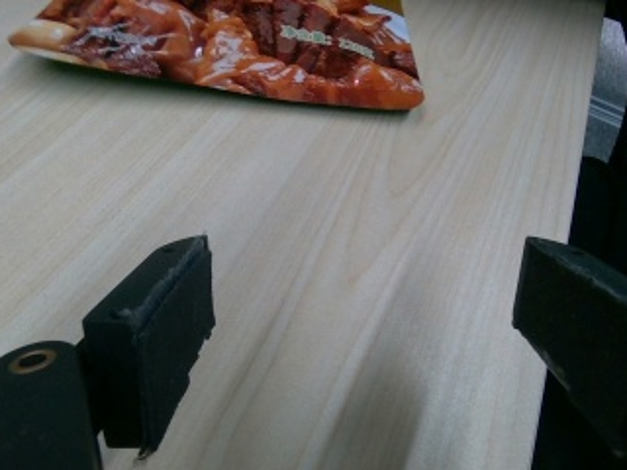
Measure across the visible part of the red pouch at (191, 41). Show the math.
Real size ≈ 16.0 cm
Edges: (19, 29), (414, 58)
Size in the image = √((414 − 19)² + (58 − 29)²) = 396 px
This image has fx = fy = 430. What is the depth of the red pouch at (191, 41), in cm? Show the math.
Depth = focal length × real size ÷ size in the image = 430 × 16.0 ÷ 396 = 17.4 cm
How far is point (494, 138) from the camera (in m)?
0.187
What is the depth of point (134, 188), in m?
0.149
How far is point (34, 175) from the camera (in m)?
0.146
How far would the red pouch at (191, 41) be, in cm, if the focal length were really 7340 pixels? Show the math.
Depth = focal length × real size ÷ size in the image = 7340 × 16.0 ÷ 396 = 296.6 cm
